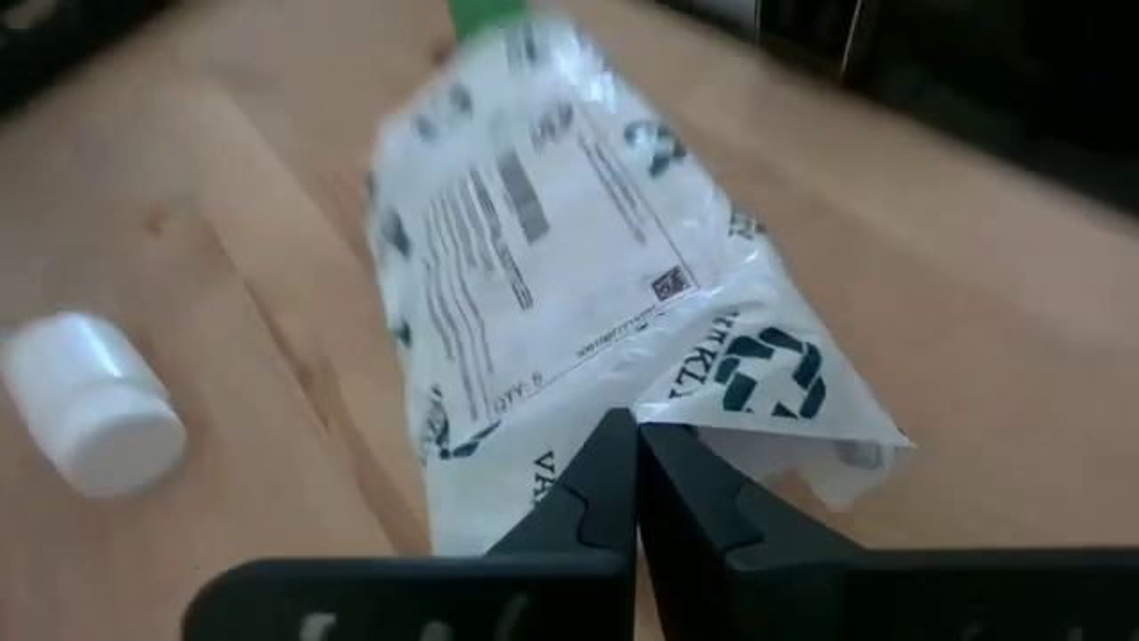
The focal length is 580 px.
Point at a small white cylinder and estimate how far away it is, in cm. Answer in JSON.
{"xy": [93, 401], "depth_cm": 19.6}
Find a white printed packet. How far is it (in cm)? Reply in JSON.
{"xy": [552, 267], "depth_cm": 15.7}
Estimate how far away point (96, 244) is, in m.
0.299
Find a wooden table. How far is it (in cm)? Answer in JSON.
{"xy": [214, 196], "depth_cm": 29.3}
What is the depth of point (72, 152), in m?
0.351
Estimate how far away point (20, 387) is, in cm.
20.7
